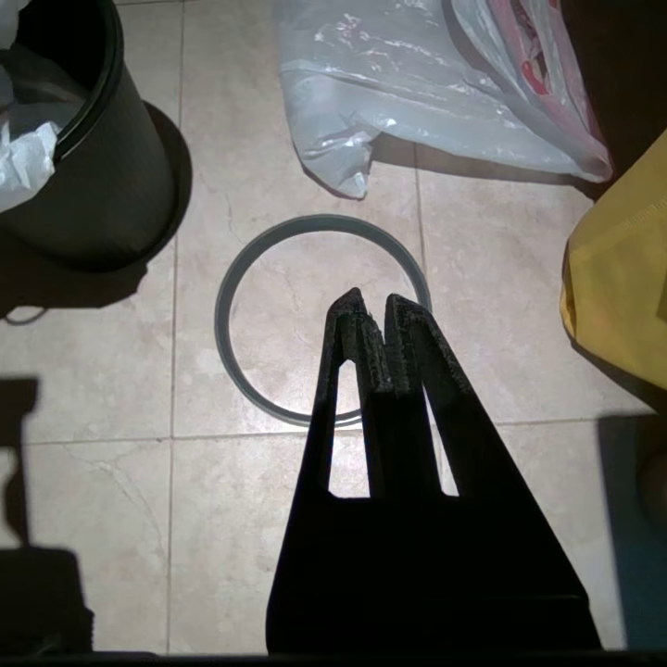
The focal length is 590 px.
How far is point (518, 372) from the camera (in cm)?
66.7
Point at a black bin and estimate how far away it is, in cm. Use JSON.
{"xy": [96, 219], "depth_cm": 59.0}
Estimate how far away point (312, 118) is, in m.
0.682
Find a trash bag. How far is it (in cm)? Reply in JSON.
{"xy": [450, 75], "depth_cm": 69.2}
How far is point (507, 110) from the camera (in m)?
0.681
